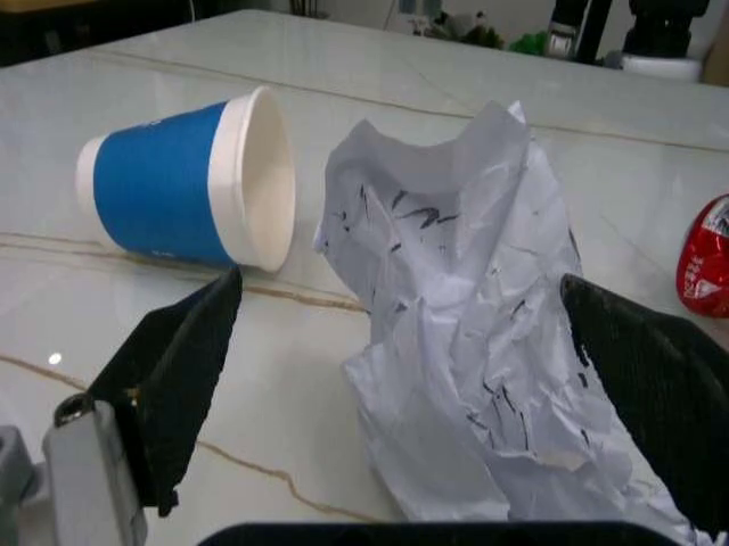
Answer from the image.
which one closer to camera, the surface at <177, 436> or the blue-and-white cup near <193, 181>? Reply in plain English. Checking the surface at <177, 436> against the blue-and-white cup near <193, 181>, the one with less depth is the surface at <177, 436>.
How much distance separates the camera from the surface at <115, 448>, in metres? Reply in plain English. Seen from the camera, the surface at <115, 448> lies at a depth of 0.066m.
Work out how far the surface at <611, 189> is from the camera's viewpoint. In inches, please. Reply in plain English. The surface at <611, 189> sits 12.6in from the camera.
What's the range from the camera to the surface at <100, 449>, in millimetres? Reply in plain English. The distance from the camera to the surface at <100, 449> is 61mm.
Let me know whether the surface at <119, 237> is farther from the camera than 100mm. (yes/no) yes
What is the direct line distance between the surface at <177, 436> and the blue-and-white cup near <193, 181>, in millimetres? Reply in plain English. Between the surface at <177, 436> and the blue-and-white cup near <193, 181>, the distance is 147mm.
